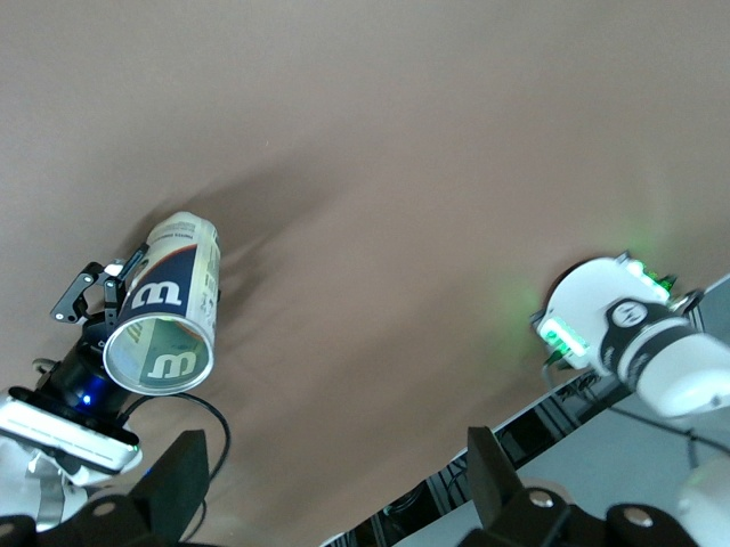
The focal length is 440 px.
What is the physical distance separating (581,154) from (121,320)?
562mm

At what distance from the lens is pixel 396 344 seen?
2.161 ft

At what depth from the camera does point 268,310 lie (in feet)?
1.880

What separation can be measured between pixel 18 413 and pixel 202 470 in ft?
1.148

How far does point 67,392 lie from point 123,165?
236 mm

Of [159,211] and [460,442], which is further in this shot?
[460,442]

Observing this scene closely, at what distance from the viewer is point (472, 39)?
0.470 m

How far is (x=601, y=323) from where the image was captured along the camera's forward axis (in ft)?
1.985

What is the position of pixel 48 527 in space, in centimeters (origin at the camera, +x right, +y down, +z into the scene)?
(-32.3, 25.5, 44.4)

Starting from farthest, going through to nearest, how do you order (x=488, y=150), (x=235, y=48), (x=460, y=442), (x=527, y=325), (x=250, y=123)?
(x=460, y=442) → (x=527, y=325) → (x=488, y=150) → (x=250, y=123) → (x=235, y=48)

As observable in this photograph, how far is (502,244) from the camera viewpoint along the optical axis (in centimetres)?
61.6

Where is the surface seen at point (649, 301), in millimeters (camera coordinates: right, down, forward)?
(390, 36, 605)

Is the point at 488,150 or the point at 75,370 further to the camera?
the point at 488,150

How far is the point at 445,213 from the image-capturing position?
0.568 m

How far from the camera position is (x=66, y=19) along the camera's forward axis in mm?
376

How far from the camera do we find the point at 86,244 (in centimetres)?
47.3

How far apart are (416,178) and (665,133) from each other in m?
0.359

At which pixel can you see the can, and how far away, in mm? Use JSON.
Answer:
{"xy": [167, 312], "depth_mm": 324}
